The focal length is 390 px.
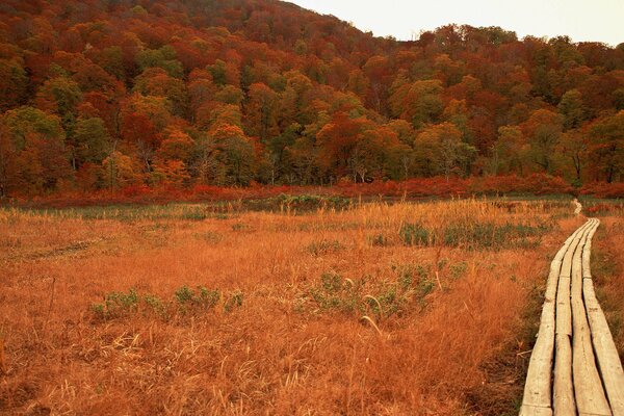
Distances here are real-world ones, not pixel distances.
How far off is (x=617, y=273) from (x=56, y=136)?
58178mm

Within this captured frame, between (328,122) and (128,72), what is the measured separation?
4292 cm

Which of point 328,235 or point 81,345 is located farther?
point 328,235

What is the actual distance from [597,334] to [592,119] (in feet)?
245

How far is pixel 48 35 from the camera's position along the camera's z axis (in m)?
75.4

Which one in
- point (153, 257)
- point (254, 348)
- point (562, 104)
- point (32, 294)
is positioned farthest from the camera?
point (562, 104)

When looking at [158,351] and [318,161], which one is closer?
[158,351]

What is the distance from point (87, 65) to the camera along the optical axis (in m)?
67.1

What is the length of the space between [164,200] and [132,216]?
14866mm

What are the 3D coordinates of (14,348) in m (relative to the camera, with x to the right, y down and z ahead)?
(-3.00, 1.42, 3.97)

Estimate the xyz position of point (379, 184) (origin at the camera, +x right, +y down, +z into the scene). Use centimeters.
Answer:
(804, -280, 4725)

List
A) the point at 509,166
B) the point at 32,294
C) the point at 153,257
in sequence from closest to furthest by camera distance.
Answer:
the point at 32,294 → the point at 153,257 → the point at 509,166

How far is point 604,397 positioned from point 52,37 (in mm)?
95525

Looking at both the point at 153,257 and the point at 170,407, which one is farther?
the point at 153,257

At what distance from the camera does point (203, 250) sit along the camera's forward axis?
33.8ft

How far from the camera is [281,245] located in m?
10.1

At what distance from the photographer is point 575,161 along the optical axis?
47906 millimetres

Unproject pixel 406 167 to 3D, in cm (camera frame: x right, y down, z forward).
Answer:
(1309, -557, 5484)

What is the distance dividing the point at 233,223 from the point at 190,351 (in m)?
14.9

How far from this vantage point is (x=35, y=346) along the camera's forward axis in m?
4.03

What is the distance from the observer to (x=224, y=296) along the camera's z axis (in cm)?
579

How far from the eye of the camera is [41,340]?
4133 mm

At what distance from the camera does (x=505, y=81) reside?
77688 millimetres
